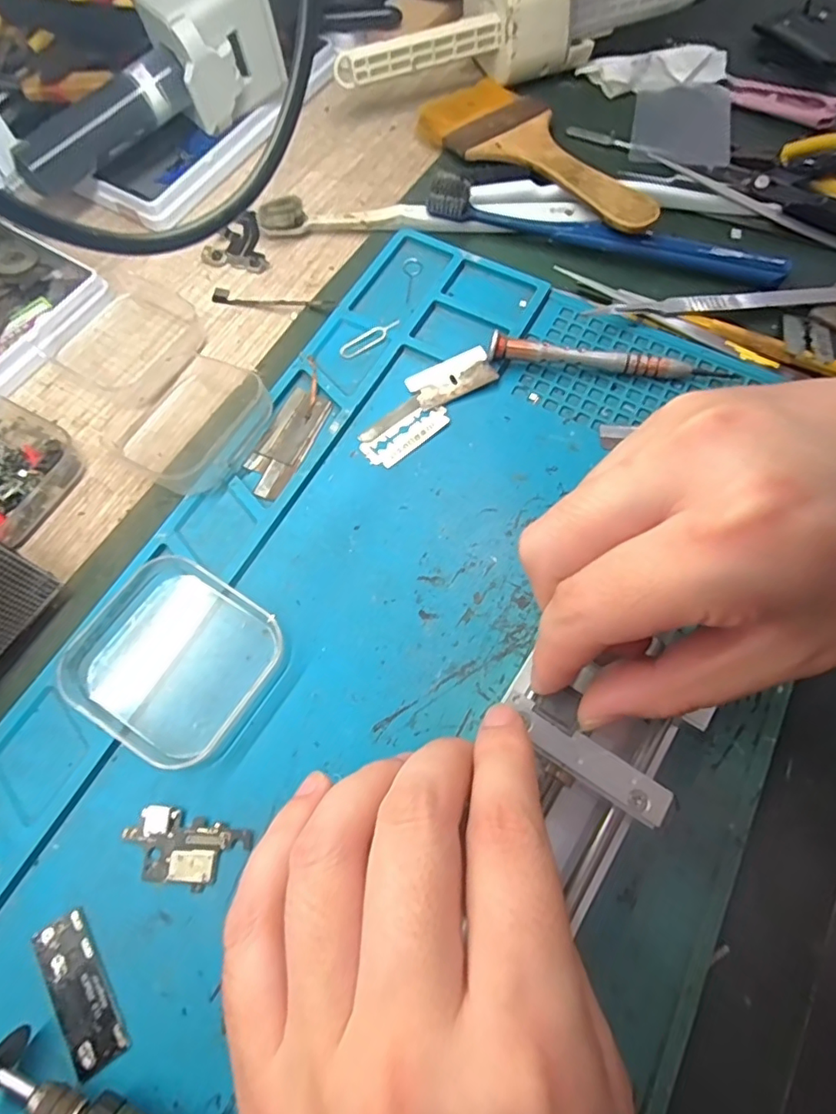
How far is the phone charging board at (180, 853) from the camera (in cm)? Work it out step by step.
Opposite edges: (139, 816), (250, 851)
True size across the line of sight ≈ 3.9 cm
Size in pixels = √((250 - 139)² + (851 - 816)²) = 116 px
Focal length ≈ 550 px
Depth = focal length × true size / size in pixels = 550 × 3.9 / 116 = 18.5 cm
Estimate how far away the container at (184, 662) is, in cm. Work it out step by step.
Opposite edges: (229, 586), (115, 740)
True size across the line of sight ≈ 7.0 cm
Size in pixels = √((229 - 115)² + (740 - 586)²) = 192 px
Depth = focal length × true size / size in pixels = 550 × 7.0 / 192 = 20.1 cm
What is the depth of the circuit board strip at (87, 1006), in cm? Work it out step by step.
Opposite edges: (52, 922), (105, 1067)
True size across the line of sight ≈ 4.8 cm
Size in pixels = √((105 - 52)² + (1067 - 922)²) = 154 px
Depth = focal length × true size / size in pixels = 550 × 4.8 / 154 = 17.1 cm
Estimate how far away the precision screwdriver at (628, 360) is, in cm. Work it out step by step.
Opposite edges: (489, 347), (734, 376)
True size across the line of sight ≈ 11.4 cm
Size in pixels = √((734 - 489)² + (376 - 347)²) = 247 px
Depth = focal length × true size / size in pixels = 550 × 11.4 / 247 = 25.4 cm
